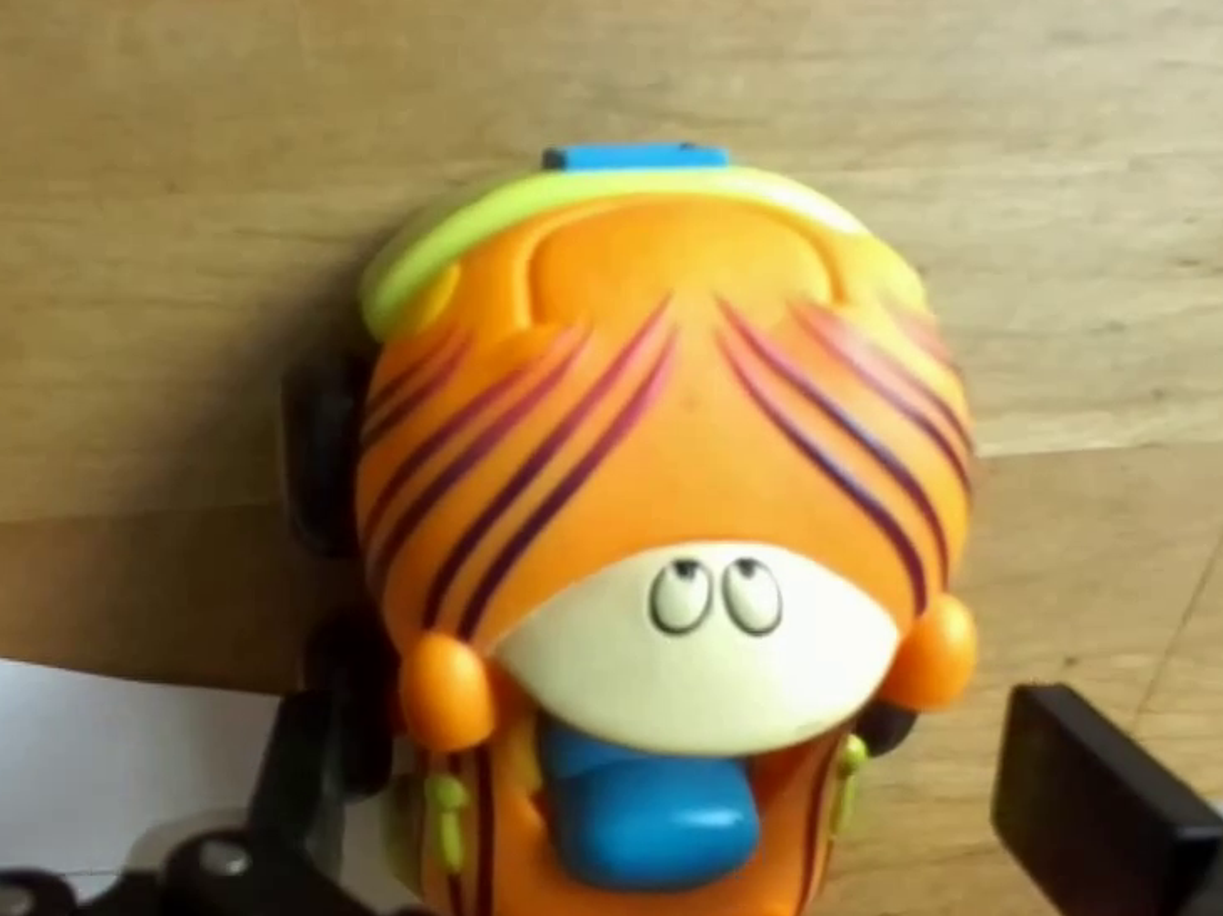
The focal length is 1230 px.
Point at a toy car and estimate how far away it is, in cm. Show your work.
Pixel: (630, 473)
Opposite edges: (371, 597), (960, 551)
Span in the image = √((960 - 371)² + (597 - 551)²) = 591 px
True span ≈ 7.0 cm
Distance from the camera = focal length × true span / span in the image = 1230 × 7.0 / 591 = 14.6 cm
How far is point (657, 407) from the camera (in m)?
0.136
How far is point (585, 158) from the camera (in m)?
0.158
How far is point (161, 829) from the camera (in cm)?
21.7
